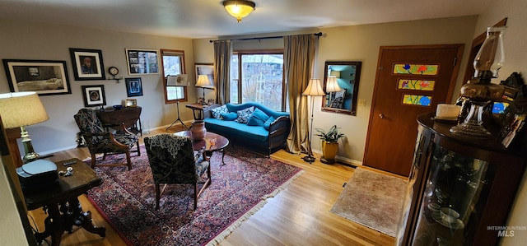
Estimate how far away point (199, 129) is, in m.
3.447
